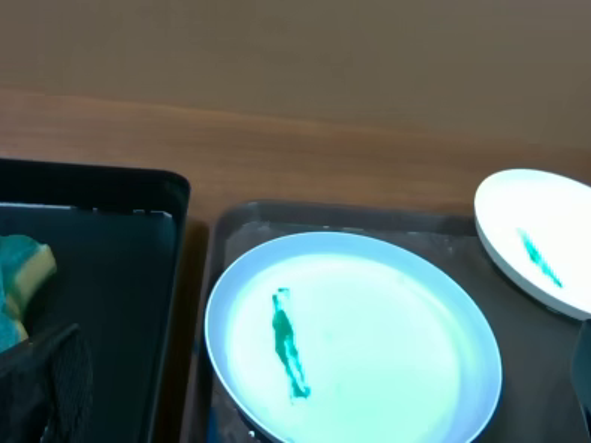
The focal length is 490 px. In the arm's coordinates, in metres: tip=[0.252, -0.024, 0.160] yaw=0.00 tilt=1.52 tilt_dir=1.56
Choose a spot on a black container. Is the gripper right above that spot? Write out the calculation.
Black container: at (103, 211)
Spot straight below the gripper: below the picture
Error right in the picture ≈ -0.151 m
Error up in the picture ≈ 0.252 m
Picture right, in the arm's axes = (cos(yaw), sin(yaw)) = (cos(0.00), sin(0.00)) = (1.000, 0.000)
Picture up, in the arm's axes = (-sin(yaw), cos(yaw)) = (0.000, 1.000)
Move = error right × picture right + error up × picture up = -0.151 × (1.000, 0.000) + 0.252 × (0.000, 1.000) = (-0.151, 0.252) m
Goal = tip + move = (0.252, -0.024) + (-0.151, 0.252) = (0.101, 0.228) m
Distance to move = √((-0.151)² + 0.252²) = 0.294 m
Lined up (within 0.02 m)? 0.294 ≥ 0.02, so no
